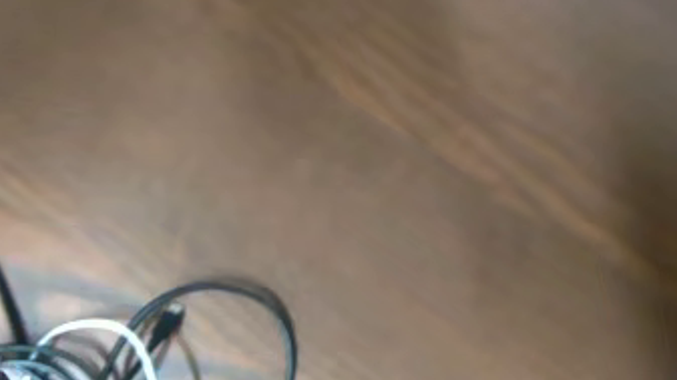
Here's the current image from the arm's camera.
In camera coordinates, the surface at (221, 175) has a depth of 43.0cm.
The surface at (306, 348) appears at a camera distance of 40.9cm.
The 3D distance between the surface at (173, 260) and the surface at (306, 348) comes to 10.1cm.
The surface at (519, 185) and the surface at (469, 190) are 3.5cm apart.
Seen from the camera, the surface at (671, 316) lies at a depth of 43.3cm.
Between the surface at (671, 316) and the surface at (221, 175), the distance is 31.3cm.
